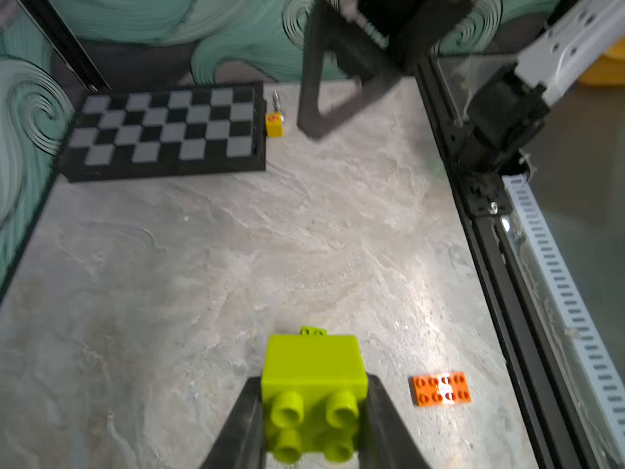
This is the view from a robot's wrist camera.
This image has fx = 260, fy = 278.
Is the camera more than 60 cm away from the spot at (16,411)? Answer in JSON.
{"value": false}

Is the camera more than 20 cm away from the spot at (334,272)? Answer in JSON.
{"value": true}

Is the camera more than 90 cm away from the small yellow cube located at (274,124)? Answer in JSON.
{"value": false}

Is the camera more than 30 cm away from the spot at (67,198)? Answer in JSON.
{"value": true}

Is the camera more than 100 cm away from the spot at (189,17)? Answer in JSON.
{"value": false}

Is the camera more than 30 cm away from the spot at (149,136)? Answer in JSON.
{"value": true}

